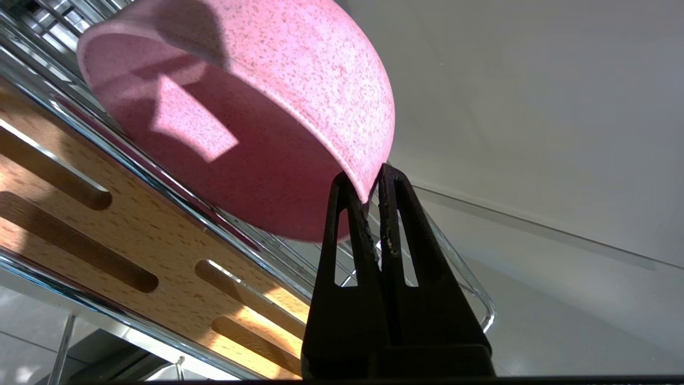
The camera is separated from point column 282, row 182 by seven inches.
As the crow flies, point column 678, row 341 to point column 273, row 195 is eleven inches.
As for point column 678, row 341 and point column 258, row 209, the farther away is point column 678, row 341.
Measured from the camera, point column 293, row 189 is seven inches away.
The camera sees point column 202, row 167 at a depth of six inches.
